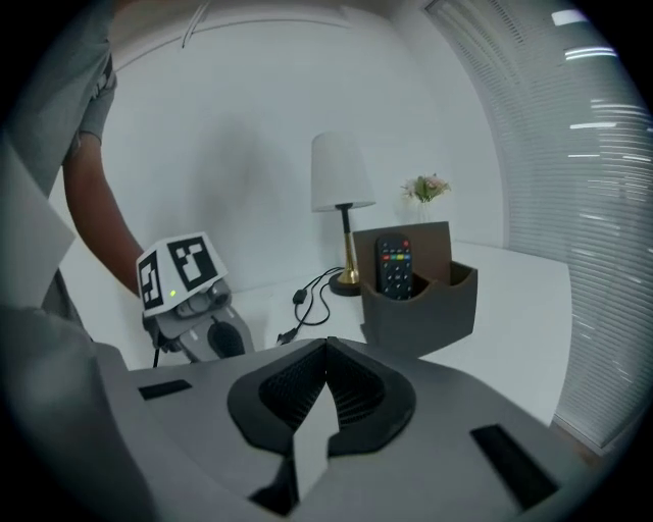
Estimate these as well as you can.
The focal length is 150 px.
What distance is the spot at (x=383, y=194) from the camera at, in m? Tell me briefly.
Looks like 0.567 m.
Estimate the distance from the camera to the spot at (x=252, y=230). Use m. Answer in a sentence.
I'd estimate 0.476 m.
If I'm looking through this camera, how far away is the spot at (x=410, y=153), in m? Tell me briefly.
Somewhere near 0.561 m.
